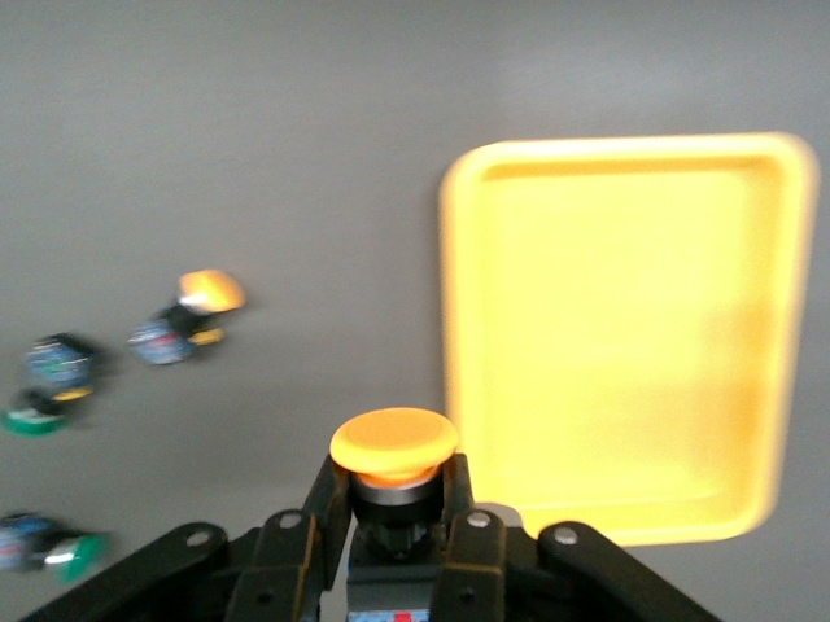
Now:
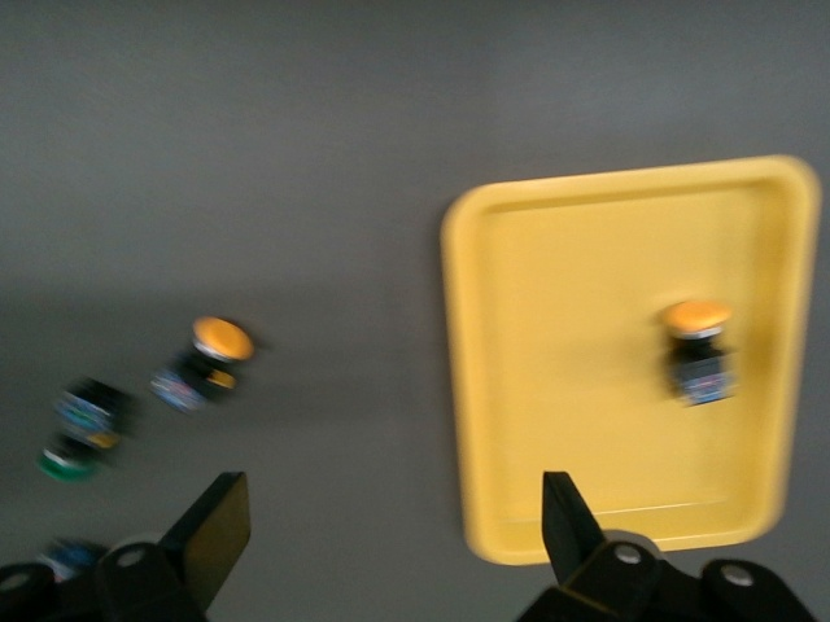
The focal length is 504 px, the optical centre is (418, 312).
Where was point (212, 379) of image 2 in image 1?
[192, 332]
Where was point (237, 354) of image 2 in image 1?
[223, 307]
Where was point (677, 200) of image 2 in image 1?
[676, 175]
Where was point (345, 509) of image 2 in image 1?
hidden
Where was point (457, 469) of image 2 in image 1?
hidden
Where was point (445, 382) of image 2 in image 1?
[436, 353]
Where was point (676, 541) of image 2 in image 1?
[665, 533]
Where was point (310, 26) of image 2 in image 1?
out of view
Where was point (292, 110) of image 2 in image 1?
[298, 61]
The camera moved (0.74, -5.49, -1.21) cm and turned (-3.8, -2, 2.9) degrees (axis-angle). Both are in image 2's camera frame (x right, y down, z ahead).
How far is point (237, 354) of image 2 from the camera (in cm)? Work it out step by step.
Match in image 1: (223, 307)
Lens distortion: small
With the camera's turn undone = (223, 307) rotated by (3.8, 2, -2.9) degrees = (242, 283)
Shift in y = 283 - 354 = -71 px
Pixels from centre = 283 - 312 = -29 px
Depth = (focal length · move down - pixels from centre · move ahead) / shift = (504 · (-5.49) - (-29) · (-1.21)) / (-71) = (-2766.96 - 35.09) / (-71) = -2802.05 / (-71) = 39.5 cm
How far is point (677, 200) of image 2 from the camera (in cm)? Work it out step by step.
Match in image 1: (676, 175)
Lens distortion: small
With the camera's turn undone = (676, 175) rotated by (3.8, 2, -2.9) degrees = (696, 121)
Shift in y = 121 - 200 = -79 px
Pixels from centre = 121 - 312 = -191 px
Depth = (focal length · move down - pixels from centre · move ahead) / shift = (504 · (-5.49) - (-191) · (-1.21)) / (-79) = (-2766.96 - 231.11) / (-79) = -2998.07 / (-79) = 38.0 cm
